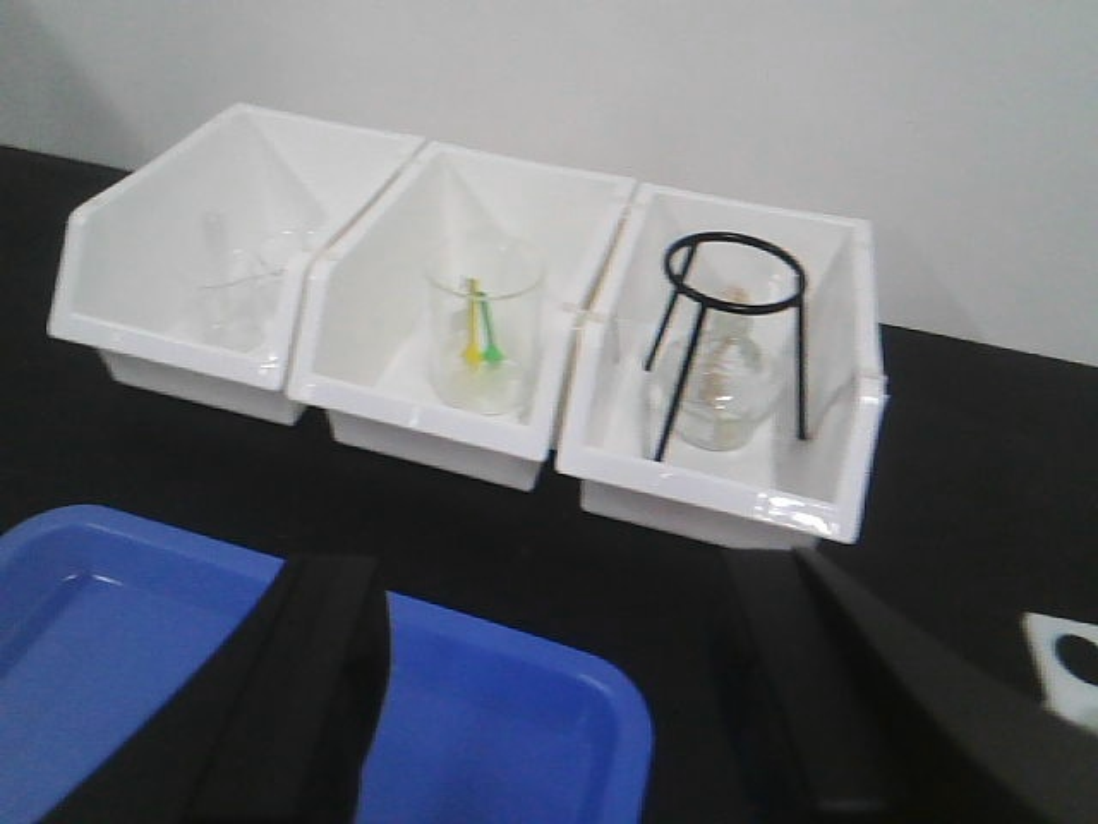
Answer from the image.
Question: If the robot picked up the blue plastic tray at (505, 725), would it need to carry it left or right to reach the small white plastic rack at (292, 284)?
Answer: Left.

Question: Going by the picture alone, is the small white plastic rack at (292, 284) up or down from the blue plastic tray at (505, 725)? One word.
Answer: Up.

